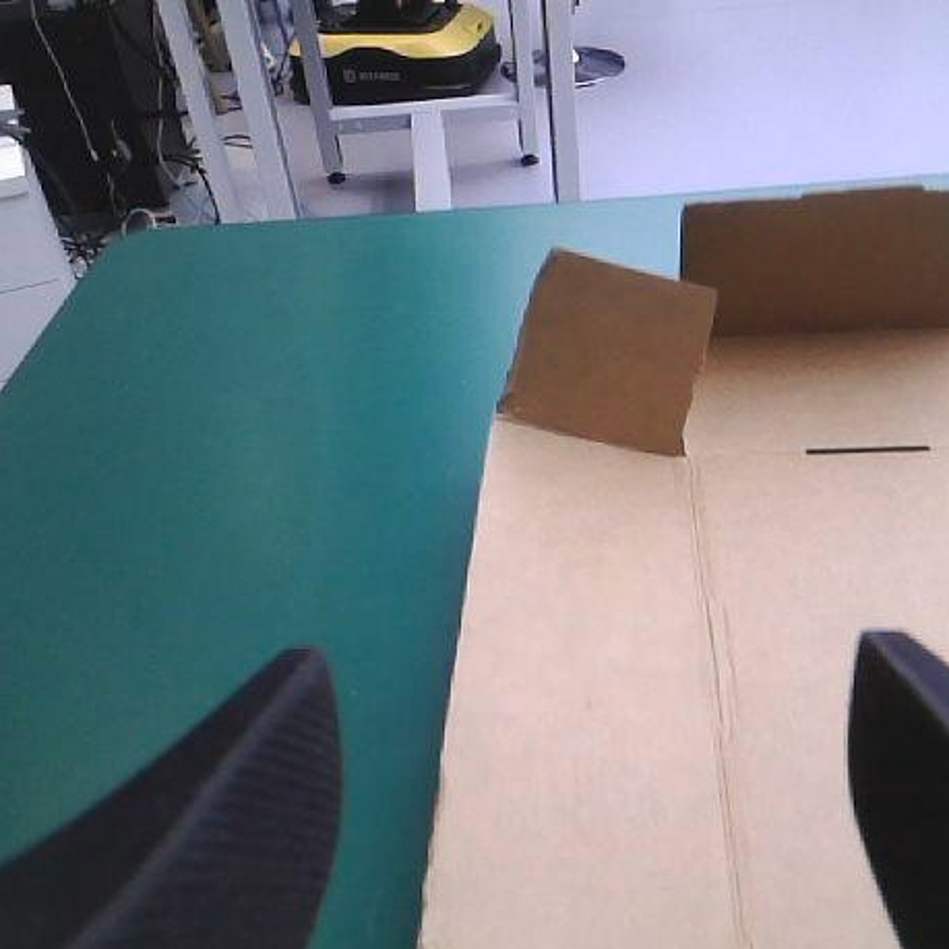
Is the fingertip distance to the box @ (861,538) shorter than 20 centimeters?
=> nope
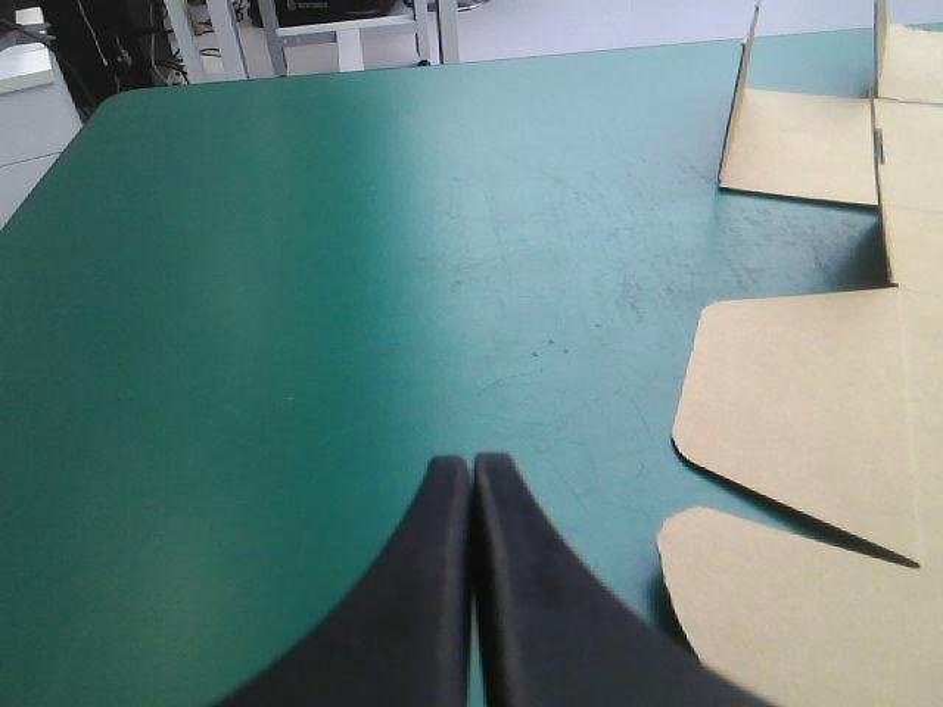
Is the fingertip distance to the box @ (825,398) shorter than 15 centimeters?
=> nope
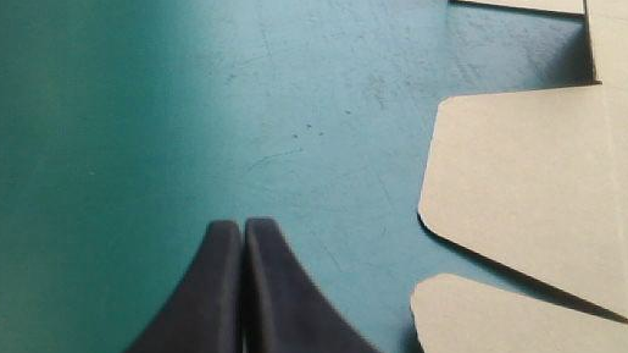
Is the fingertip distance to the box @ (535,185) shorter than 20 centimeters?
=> nope
